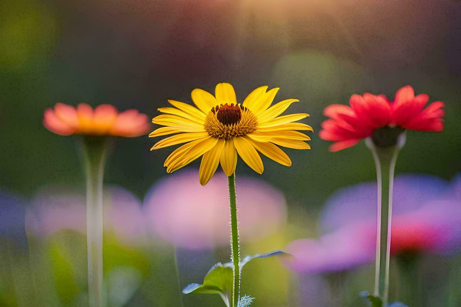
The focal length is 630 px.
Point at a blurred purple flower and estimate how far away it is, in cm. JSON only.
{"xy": [211, 210], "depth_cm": 47.5}
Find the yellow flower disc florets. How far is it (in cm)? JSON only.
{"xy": [229, 121], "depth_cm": 30.3}
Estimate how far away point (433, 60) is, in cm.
58.4
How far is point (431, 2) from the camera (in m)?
0.607
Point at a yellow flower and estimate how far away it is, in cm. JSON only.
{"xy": [229, 130], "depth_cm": 30.2}
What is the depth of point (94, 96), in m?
0.615
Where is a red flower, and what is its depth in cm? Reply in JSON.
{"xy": [379, 116], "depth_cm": 31.0}
